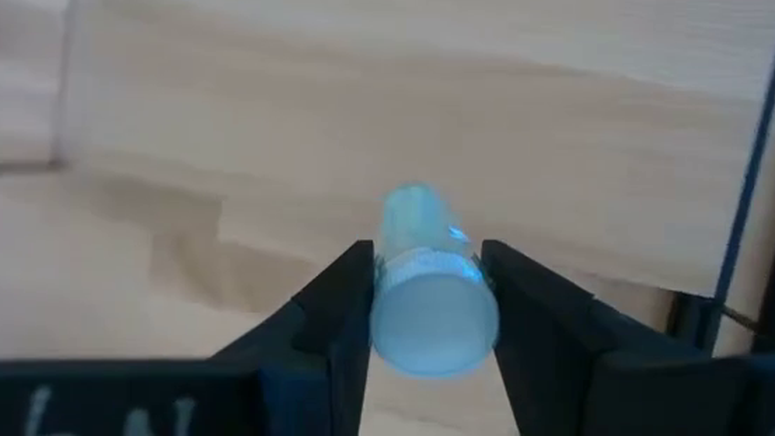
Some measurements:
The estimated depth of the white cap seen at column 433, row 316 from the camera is 3.5 inches.
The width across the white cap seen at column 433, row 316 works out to 1.0 inches.
